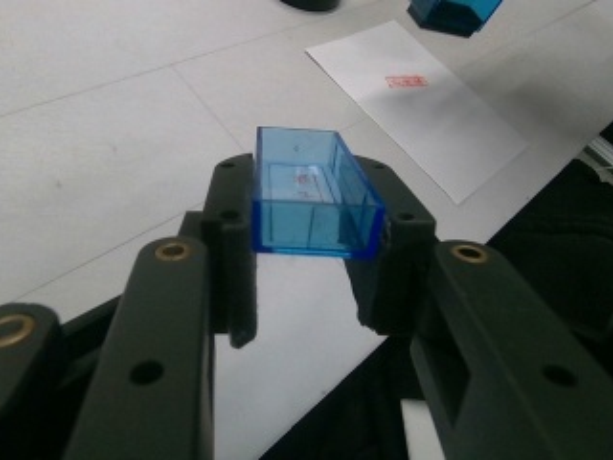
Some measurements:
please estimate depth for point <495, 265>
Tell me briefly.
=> Close to 8.0 centimeters.
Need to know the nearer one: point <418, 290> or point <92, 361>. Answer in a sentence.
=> Point <92, 361> is closer to the camera.
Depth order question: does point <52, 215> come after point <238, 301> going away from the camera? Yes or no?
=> yes
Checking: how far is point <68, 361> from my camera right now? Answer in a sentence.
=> I'd estimate 6.4 centimeters.
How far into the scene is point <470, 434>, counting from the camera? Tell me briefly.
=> Estimated at 6.6 centimeters.
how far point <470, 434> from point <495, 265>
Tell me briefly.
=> Estimated: 3.0 centimeters.
